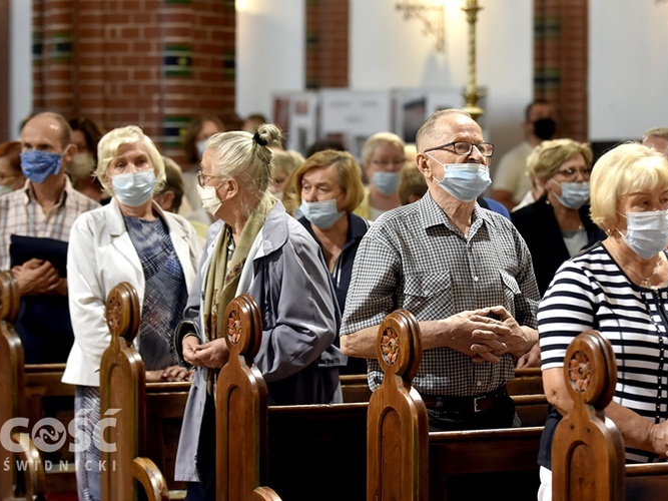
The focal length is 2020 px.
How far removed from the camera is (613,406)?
5358 mm

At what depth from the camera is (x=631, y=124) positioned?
19080 mm

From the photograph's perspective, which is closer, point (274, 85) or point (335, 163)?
point (335, 163)

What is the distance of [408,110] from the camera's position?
1909cm

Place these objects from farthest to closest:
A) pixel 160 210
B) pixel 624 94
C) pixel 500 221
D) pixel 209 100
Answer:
pixel 624 94 > pixel 209 100 > pixel 160 210 > pixel 500 221

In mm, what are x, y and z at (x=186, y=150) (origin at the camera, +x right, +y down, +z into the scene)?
(-952, -644, 13038)

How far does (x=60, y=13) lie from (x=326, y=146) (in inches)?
106

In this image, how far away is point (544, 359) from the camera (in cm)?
548

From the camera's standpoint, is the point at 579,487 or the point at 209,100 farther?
the point at 209,100

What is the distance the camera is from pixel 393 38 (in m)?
21.4

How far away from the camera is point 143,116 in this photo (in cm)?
1393

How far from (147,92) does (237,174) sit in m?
6.93

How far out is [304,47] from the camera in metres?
22.3

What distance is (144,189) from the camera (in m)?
8.51

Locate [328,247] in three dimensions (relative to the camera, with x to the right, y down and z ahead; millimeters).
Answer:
(-23, -11, 9065)

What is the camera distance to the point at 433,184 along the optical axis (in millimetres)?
6677

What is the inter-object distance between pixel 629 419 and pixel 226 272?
7.09 feet

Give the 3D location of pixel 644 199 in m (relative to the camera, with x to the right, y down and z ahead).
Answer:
(0.88, -0.14, 5.74)

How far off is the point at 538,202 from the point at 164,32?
4630 mm

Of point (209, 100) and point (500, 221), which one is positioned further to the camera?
point (209, 100)

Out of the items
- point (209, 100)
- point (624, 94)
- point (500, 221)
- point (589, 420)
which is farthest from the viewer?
point (624, 94)

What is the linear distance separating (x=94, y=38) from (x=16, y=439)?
5749 mm

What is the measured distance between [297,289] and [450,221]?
2.12ft
